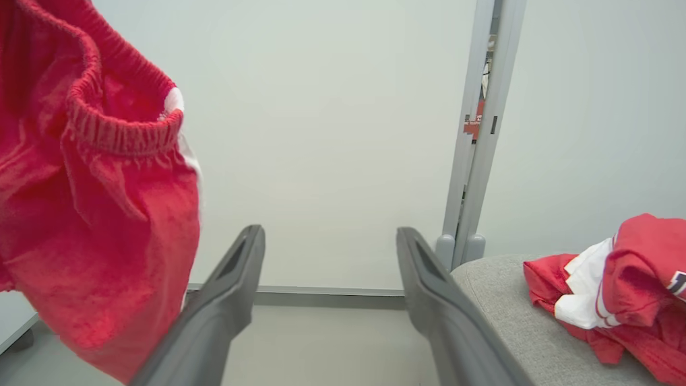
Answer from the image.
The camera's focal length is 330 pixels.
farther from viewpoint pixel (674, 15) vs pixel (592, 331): pixel (674, 15)
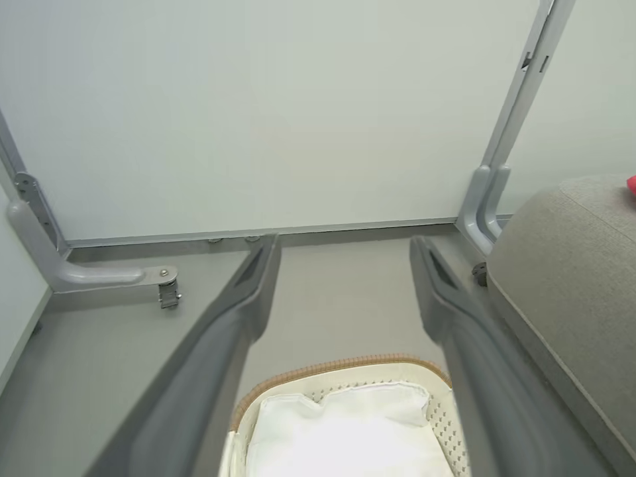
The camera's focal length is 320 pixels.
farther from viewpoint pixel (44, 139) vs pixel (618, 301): pixel (44, 139)
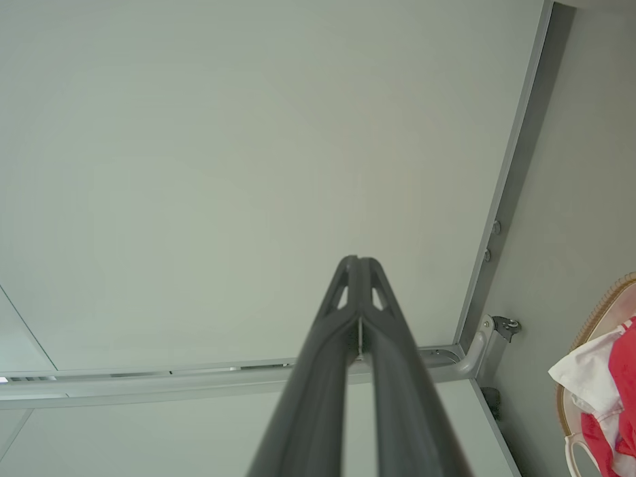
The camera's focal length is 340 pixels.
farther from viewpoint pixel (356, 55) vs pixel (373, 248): pixel (373, 248)
